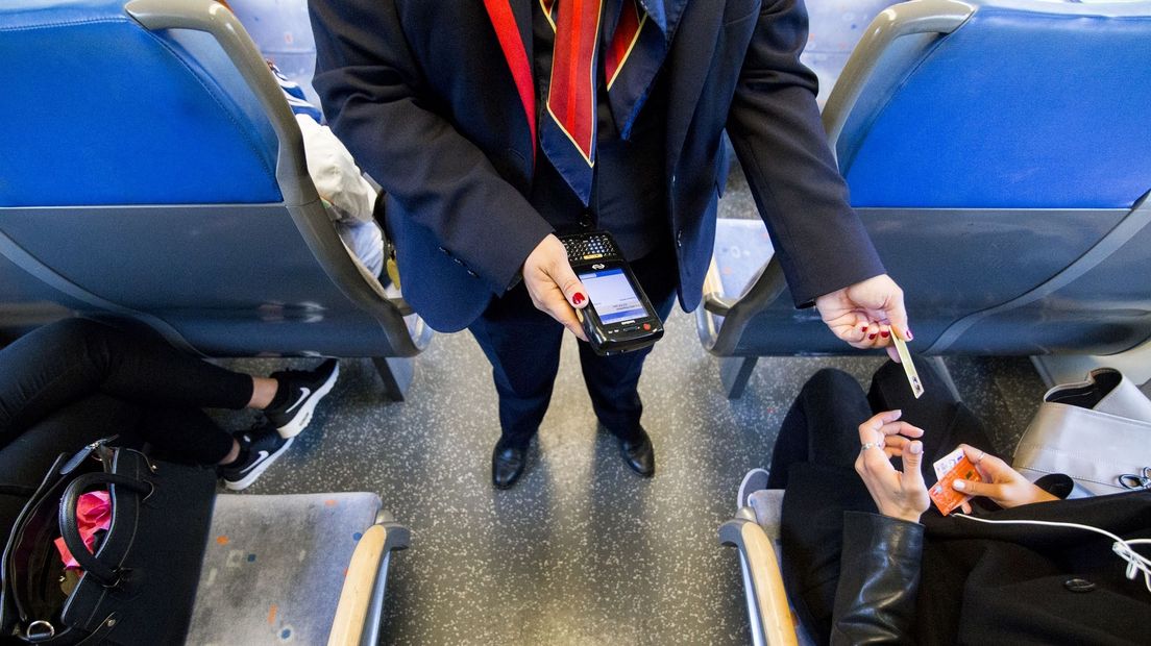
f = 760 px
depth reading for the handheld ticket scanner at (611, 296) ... 105.9 centimeters
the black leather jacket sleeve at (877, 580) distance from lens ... 103.2 centimeters
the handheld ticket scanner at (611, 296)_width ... 9.7 centimeters
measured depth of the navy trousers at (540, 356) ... 135.1 centimeters
